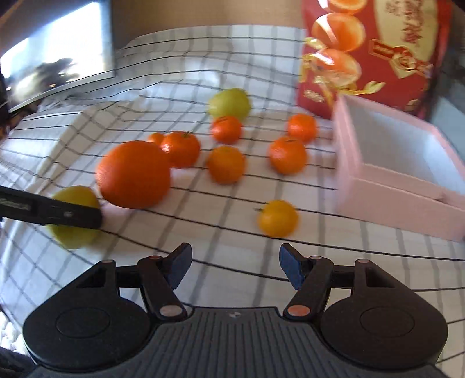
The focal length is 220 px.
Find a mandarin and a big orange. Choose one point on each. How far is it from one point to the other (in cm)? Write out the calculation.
Mandarin: at (286, 152), depth ~ 22.8 cm
Big orange: at (133, 177), depth ~ 18.3 cm
Offset across the image ~ 15.1 cm
Depth offset = 22.8 - 18.3 = 4.5 cm
Distance = sqrt(offset across the image**2 + depth offset**2) = sqrt(15.1**2 + 4.5**2) = 15.8 cm
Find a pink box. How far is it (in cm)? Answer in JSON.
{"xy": [401, 176], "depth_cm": 15.1}
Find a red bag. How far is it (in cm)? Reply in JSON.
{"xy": [381, 51], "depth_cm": 22.2}
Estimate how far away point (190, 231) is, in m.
0.199
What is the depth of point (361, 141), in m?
0.299
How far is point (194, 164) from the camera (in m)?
0.268
